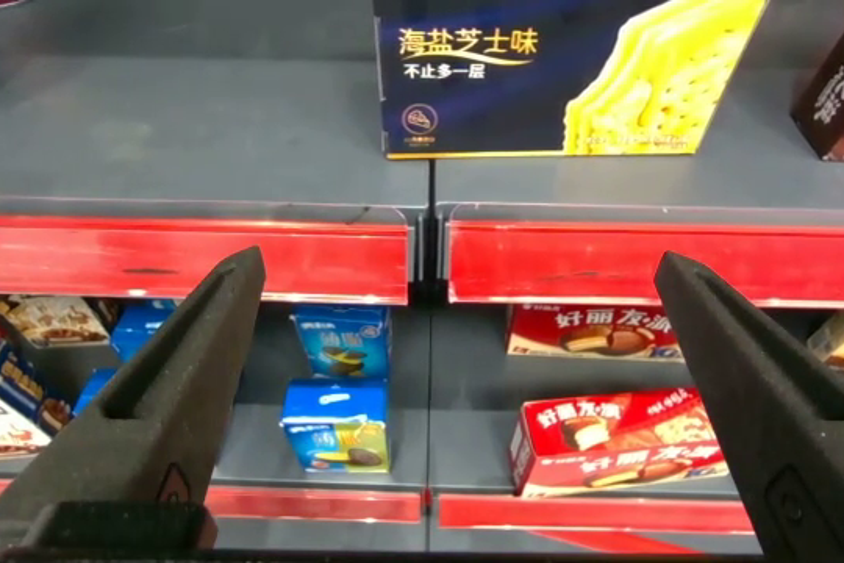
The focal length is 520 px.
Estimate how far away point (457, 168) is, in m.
0.264
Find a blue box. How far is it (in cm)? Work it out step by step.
Location: (344, 330)
Endpoints: (302, 342), (389, 342)
Apparent size = 389 - 302 = 87 px
True size: about 10.4 cm
Distance from the camera = focal length * true size / apparent size = 520 * 10.4 / 87 = 62.2 cm
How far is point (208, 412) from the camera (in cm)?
8.9
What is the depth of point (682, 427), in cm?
50.5
